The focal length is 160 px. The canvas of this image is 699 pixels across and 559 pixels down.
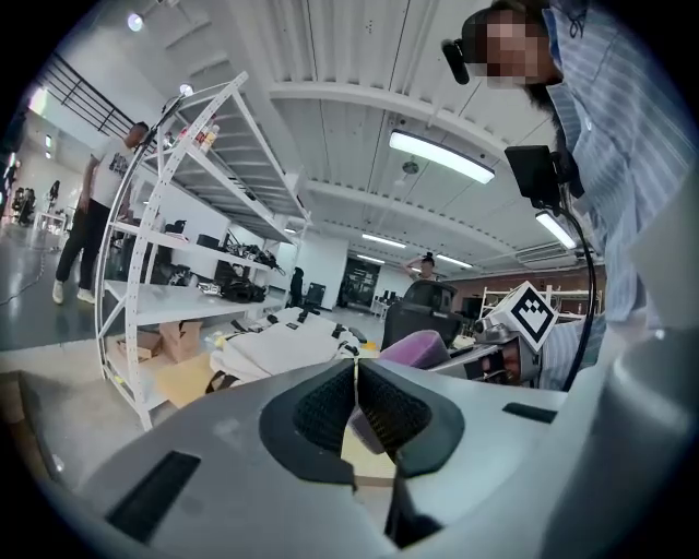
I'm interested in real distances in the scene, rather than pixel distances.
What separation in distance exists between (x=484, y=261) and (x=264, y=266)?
5125 millimetres

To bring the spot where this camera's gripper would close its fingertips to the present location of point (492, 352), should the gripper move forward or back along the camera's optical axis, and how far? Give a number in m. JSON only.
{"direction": "forward", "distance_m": 0.035}

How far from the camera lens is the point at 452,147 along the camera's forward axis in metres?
1.475

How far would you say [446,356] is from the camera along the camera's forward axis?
187mm

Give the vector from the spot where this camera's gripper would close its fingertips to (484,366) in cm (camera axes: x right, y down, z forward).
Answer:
(14.3, 4.7, 3.7)

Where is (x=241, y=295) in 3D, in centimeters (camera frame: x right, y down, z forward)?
(-109.8, 16.2, 145.1)

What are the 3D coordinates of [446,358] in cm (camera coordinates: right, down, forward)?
(12.1, 10.4, 18.6)

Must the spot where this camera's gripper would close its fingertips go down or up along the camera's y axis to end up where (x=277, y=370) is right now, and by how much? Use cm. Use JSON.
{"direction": "down", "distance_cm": 14.9}

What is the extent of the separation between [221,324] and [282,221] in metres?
1.737

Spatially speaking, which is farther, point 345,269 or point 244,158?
point 345,269

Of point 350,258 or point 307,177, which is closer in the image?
point 307,177

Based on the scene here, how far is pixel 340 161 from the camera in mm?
2297

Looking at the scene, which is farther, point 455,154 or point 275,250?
point 275,250

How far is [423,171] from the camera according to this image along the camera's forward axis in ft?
6.785

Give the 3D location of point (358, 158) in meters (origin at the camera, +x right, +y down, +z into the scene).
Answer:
(0.085, -1.815, 2.170)

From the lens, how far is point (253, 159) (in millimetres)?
1110

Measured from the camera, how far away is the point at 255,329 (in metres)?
0.553

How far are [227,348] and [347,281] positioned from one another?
5.122m

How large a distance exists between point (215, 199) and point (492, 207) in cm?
372.6

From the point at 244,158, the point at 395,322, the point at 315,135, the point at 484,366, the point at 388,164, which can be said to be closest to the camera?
the point at 484,366

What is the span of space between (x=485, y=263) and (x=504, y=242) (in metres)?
1.058

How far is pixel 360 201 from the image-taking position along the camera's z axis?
3.047 meters

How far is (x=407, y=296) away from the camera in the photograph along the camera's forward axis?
0.861 metres

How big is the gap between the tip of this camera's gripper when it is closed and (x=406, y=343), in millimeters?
128

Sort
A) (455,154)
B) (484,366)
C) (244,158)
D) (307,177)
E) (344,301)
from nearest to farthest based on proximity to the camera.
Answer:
1. (484,366)
2. (244,158)
3. (455,154)
4. (307,177)
5. (344,301)

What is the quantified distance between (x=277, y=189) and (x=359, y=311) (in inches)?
172.97

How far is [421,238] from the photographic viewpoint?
14.197ft
